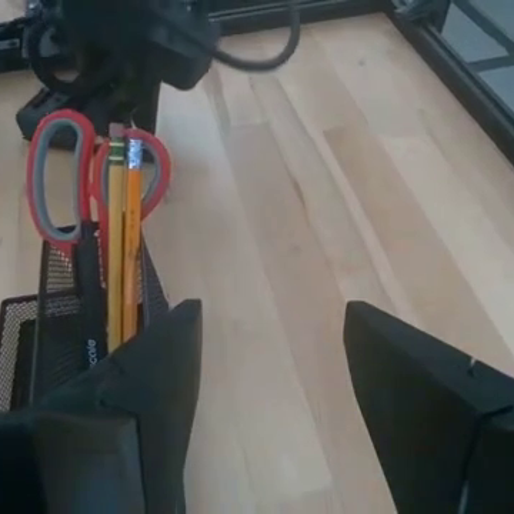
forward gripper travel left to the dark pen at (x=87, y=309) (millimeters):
129
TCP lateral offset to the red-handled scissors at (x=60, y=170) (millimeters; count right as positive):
-167
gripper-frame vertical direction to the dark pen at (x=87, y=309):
down
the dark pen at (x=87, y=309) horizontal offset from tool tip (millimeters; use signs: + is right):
-87
